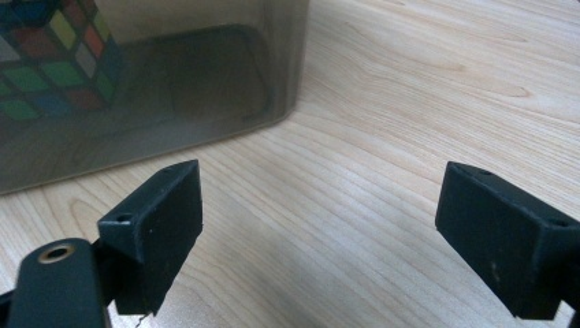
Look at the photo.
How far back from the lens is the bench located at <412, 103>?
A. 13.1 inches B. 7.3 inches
B.

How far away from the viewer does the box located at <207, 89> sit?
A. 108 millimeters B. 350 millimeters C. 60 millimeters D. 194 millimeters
D.

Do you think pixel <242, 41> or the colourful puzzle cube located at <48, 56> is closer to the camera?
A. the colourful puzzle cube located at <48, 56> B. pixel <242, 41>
A.

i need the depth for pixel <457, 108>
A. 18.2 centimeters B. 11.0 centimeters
A.

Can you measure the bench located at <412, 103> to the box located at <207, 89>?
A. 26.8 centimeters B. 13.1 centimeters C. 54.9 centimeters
B.

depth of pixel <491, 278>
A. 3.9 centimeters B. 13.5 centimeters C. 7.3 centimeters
C.

